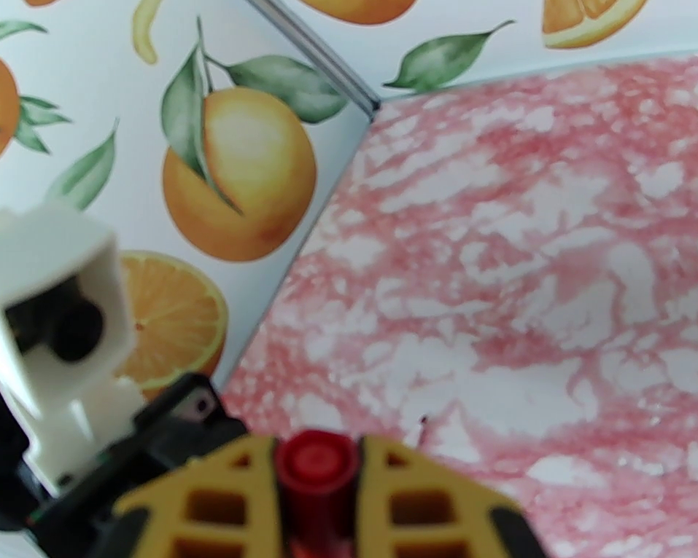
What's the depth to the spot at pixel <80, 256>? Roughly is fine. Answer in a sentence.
Relative to the camera, the spot at pixel <80, 256> sits at a depth of 98 mm.
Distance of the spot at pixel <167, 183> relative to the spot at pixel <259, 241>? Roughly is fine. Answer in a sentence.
The spot at pixel <167, 183> lies at a distance from the spot at pixel <259, 241> of about 180 mm.
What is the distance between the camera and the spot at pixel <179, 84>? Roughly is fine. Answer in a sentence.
Relative to the camera, the spot at pixel <179, 84> sits at a depth of 658 mm.
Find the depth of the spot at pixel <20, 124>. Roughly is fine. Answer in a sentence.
The range from the camera to the spot at pixel <20, 124> is 524 mm.
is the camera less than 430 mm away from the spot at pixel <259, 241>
no
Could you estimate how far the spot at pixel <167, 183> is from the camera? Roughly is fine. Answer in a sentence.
The spot at pixel <167, 183> sits 678 mm from the camera.
